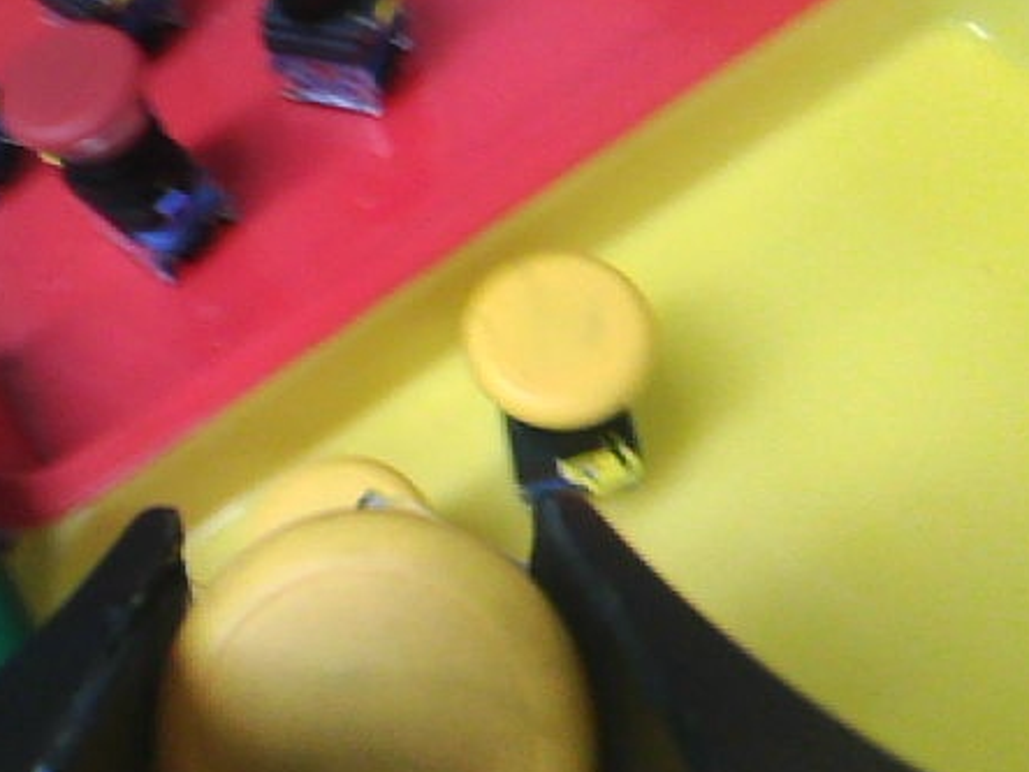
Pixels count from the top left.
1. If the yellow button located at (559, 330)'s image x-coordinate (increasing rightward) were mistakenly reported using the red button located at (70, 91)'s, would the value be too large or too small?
too small
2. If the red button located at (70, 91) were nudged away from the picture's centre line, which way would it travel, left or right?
left
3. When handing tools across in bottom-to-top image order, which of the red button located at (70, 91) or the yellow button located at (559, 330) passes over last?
the red button
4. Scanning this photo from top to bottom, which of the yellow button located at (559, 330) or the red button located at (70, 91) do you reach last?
the yellow button
